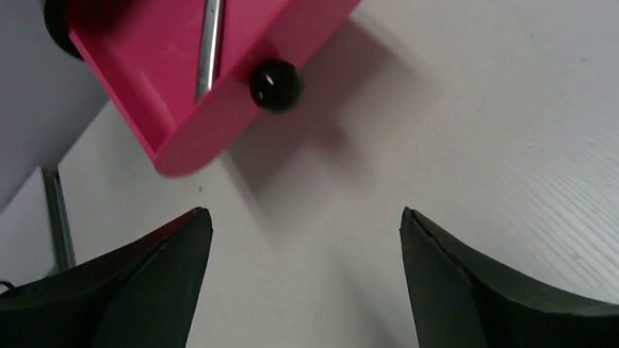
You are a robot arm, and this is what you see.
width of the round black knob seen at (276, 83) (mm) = 29
